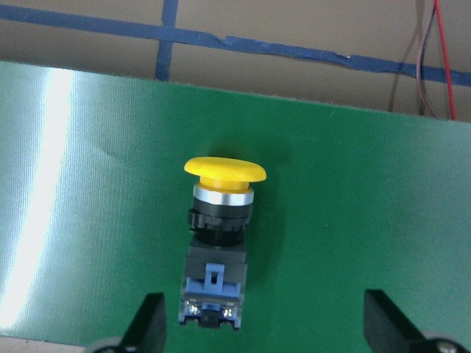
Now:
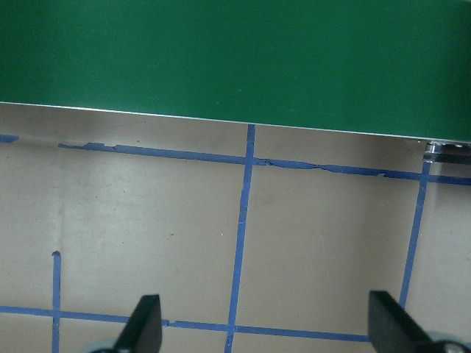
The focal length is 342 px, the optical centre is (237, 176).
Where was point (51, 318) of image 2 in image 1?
out of view
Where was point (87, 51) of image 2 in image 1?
out of view
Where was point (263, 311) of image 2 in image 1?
out of view
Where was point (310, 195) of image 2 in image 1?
out of view
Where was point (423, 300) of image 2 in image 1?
out of view
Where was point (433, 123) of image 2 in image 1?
out of view
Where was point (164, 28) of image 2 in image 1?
out of view
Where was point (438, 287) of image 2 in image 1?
out of view
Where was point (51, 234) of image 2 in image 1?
out of view
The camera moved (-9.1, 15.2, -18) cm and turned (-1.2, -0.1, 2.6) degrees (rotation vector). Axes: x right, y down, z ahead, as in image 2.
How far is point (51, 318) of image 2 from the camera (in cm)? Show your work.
In image 1: out of view, so can't triangulate
Estimated depth ≈ 47.8 cm
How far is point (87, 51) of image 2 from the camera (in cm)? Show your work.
In image 1: out of view, so can't triangulate
Estimated depth ≈ 36.1 cm
